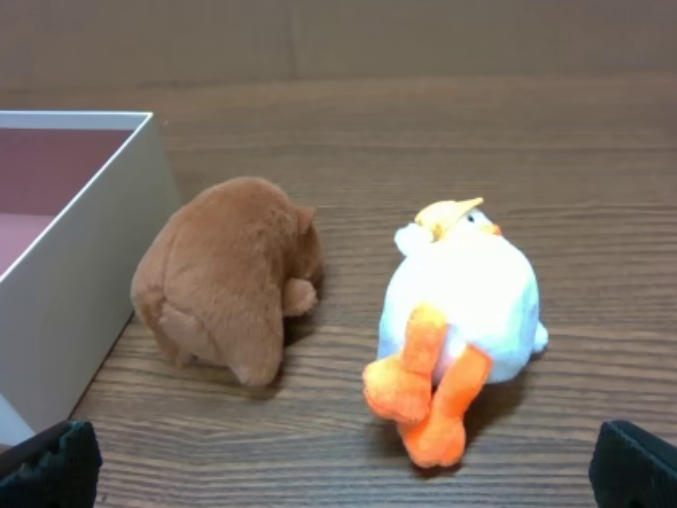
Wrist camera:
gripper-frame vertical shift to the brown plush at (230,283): 4.3 centimetres down
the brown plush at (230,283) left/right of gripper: left
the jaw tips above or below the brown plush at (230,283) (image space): below
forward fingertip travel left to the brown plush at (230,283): 15.3 centimetres
